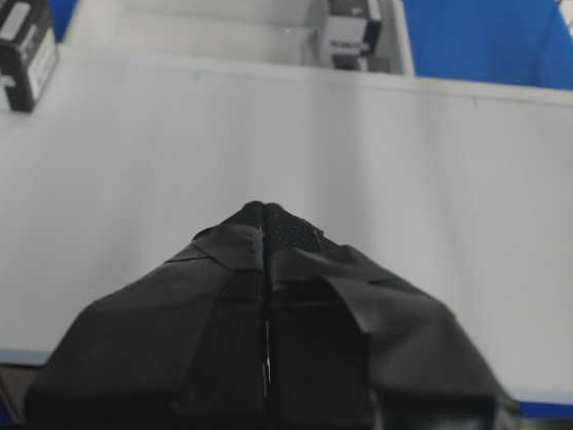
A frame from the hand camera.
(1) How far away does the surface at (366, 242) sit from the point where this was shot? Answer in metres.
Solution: 0.387 metres
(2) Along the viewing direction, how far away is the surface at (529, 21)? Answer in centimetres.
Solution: 69.0 centimetres
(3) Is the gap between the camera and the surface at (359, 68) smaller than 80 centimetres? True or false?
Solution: true
